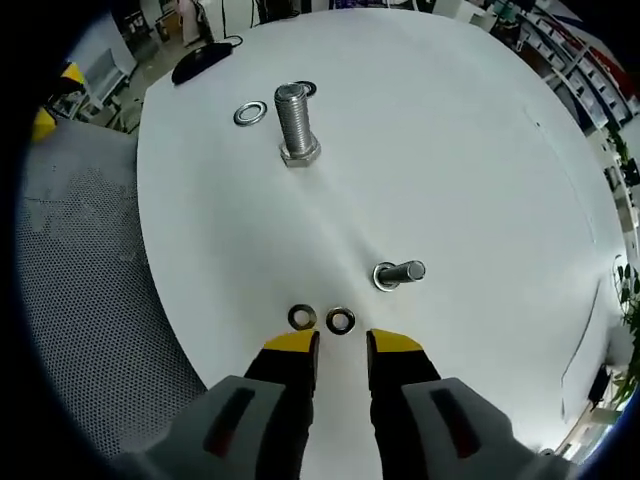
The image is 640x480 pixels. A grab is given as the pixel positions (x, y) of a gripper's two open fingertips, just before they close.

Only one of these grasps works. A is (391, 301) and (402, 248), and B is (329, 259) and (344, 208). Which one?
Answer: A

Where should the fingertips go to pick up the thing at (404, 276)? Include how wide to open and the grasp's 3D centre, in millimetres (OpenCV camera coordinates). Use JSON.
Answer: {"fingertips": [[392, 246], [400, 302]], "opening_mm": 32, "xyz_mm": [35, 19, 113]}

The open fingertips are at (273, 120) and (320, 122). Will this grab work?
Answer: Yes

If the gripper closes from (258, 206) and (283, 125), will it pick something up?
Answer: No

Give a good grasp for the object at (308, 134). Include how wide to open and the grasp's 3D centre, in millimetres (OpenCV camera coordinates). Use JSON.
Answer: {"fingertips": [[272, 150], [315, 101]], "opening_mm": 53, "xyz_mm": [-26, -79, 127]}

